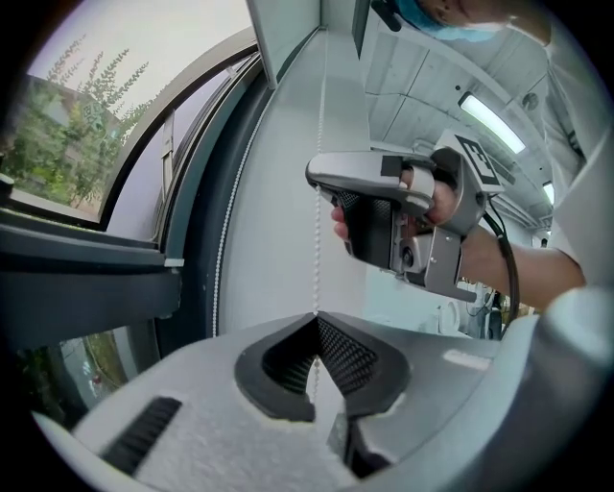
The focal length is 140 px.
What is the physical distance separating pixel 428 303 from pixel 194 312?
7.671 ft

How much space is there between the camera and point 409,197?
0.093m

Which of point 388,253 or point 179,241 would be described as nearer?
point 388,253

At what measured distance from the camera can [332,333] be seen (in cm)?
8.5

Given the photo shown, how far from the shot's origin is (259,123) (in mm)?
243

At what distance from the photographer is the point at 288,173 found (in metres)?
0.239

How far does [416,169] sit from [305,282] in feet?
0.632

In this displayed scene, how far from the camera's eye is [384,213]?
134 millimetres

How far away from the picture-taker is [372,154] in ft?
0.302

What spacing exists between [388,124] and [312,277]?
214.5 centimetres

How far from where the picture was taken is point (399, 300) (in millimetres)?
1587

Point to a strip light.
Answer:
[491,120]

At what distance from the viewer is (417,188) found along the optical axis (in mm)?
88

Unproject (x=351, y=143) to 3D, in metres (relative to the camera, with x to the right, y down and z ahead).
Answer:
(0.081, -0.196, 0.239)

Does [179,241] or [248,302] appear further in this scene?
[248,302]

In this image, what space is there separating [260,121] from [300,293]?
13.90 inches

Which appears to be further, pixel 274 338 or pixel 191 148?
pixel 191 148

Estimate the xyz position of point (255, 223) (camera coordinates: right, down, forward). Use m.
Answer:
(-0.089, -0.037, 0.231)
